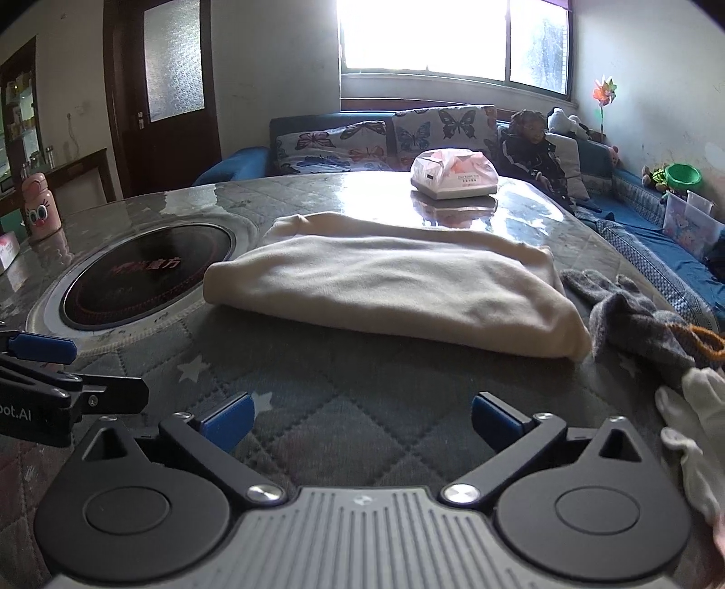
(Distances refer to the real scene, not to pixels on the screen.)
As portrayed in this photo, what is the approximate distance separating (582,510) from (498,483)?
0.065ft

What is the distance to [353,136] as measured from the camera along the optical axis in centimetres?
163.2

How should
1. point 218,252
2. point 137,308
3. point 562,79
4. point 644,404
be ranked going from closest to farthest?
1. point 644,404
2. point 137,308
3. point 218,252
4. point 562,79

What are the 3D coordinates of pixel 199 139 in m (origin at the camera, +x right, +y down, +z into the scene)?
(-1.129, -1.194, 1.880)

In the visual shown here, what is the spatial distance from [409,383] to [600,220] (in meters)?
1.695

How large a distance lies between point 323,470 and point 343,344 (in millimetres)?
91

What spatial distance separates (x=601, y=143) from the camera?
6.077 ft

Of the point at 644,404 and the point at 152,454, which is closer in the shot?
the point at 152,454

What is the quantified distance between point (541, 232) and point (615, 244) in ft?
4.218

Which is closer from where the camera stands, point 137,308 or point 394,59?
point 137,308

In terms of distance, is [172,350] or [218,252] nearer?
[172,350]

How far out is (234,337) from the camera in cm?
22.5

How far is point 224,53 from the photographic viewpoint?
1441 mm

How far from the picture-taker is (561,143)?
158.2 centimetres

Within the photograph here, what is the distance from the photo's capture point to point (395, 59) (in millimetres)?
2074

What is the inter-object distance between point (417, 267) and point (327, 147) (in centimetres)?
164.1

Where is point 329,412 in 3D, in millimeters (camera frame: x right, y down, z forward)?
(-18, 53, 175)

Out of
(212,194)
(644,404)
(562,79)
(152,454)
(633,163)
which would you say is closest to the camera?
(152,454)

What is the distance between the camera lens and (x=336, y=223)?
0.318 meters

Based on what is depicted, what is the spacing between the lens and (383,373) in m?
0.197

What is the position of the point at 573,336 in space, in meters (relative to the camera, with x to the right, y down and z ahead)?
(0.129, 0.014, 0.177)

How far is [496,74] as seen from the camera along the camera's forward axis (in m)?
2.121

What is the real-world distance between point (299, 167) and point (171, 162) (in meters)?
1.186
